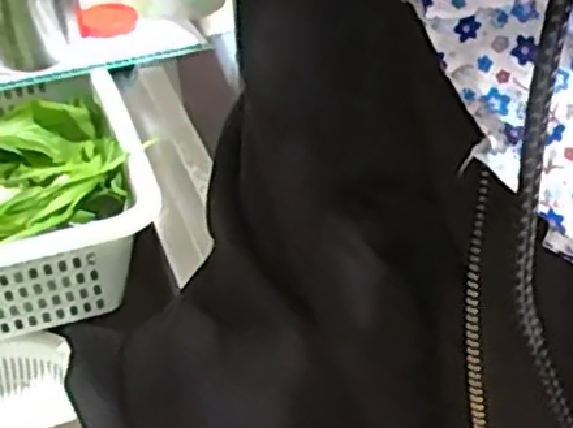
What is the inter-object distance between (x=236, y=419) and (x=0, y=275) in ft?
1.513

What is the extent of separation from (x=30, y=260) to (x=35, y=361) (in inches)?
5.81

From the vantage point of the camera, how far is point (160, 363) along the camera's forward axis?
33.9 centimetres

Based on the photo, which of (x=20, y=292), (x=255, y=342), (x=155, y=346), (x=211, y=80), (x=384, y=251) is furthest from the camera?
(x=211, y=80)

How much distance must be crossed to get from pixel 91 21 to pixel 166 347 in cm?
69.9

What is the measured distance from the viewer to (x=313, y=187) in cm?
27.2

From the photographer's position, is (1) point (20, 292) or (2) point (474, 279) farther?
(1) point (20, 292)

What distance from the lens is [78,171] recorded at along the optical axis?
80.5 centimetres

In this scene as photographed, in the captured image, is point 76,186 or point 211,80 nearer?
point 76,186

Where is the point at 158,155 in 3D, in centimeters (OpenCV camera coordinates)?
(-12.0, -5.5, 82.2)

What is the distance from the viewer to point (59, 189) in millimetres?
769

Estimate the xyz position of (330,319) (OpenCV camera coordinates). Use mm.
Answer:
(15, 35, 288)

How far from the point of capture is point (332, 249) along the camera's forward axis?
0.903 feet

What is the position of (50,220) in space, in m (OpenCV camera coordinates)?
(-0.196, 0.006, 0.727)

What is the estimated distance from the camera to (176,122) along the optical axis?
0.929 meters

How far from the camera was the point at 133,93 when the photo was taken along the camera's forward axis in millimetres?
941

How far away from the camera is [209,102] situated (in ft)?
3.794

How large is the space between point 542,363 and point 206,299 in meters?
0.159

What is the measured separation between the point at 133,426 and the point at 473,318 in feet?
0.511

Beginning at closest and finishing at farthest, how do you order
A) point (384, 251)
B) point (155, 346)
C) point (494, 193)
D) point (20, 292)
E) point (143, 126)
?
point (494, 193) → point (384, 251) → point (155, 346) → point (20, 292) → point (143, 126)

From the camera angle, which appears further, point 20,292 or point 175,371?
point 20,292

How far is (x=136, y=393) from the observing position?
1.114ft

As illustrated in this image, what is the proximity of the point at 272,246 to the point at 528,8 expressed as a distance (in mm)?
124
